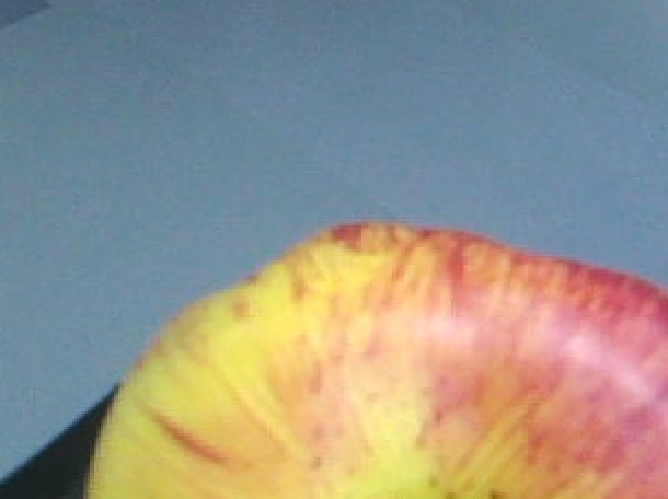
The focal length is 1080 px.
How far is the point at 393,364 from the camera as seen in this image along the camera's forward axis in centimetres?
9.0

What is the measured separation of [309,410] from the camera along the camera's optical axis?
0.089 meters

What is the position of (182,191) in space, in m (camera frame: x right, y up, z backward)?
(-0.267, 0.104, -1.963)

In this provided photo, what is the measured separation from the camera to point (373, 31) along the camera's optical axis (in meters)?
2.273

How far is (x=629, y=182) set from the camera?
6.031ft

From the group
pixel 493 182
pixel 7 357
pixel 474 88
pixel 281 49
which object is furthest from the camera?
pixel 281 49

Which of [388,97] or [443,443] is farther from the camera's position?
[388,97]

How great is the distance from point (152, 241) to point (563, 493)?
1.820m

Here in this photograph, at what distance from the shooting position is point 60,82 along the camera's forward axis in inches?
88.72

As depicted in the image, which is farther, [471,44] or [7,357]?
[471,44]

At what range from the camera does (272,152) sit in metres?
2.015

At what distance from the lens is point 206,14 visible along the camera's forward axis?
2.389m

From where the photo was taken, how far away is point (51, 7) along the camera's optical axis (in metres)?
2.466

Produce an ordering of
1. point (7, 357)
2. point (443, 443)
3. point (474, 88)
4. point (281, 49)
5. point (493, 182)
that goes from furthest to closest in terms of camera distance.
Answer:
point (281, 49) > point (474, 88) > point (493, 182) > point (7, 357) > point (443, 443)

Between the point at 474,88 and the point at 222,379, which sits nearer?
the point at 222,379

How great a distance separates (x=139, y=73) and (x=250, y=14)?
289 mm

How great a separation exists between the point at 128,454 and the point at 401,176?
72.46 inches

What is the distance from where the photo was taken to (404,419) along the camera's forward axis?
0.089 m

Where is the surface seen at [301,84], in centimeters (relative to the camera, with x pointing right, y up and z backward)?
(-6.6, 33.1, -216.5)

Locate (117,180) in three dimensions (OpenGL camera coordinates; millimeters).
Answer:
(-389, 126, -2010)

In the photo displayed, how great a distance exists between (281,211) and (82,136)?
46.7 cm

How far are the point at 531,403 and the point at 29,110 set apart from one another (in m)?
2.213

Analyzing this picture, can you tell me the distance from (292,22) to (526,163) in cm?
68.8
